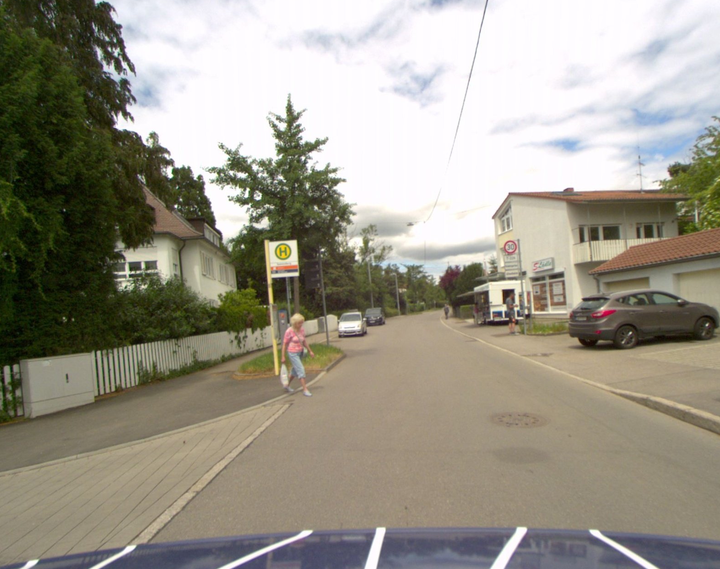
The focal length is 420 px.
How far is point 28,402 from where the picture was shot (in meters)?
8.16

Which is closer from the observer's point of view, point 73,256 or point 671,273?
point 73,256

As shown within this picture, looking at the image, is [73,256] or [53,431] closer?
[53,431]

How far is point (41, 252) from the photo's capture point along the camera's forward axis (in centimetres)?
808

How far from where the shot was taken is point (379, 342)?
21968 mm

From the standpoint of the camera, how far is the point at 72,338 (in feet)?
30.2

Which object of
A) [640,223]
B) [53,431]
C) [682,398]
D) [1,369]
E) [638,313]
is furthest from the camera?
[640,223]

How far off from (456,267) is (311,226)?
47482 mm

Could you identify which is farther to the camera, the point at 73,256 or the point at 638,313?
the point at 638,313

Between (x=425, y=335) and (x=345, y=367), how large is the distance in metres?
13.7

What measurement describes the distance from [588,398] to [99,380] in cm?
1039

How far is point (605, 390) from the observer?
7542 mm

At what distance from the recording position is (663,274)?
1412cm

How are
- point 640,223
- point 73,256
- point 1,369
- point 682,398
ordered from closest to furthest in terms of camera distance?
point 682,398 → point 1,369 → point 73,256 → point 640,223

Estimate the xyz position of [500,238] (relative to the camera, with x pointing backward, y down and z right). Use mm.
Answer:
(-35380, -3864, 12152)

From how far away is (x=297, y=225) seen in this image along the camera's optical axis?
13.0m

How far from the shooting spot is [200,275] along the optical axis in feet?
84.0

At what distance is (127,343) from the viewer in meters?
11.0

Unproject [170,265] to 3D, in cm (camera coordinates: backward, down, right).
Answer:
(-2361, -94, -1027)

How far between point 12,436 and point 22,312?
7.75ft

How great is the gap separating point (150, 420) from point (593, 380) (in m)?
8.83

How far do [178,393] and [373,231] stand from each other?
55.8m

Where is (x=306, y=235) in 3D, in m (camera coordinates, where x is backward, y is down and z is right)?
(-13.55, -1.51, -1.63)
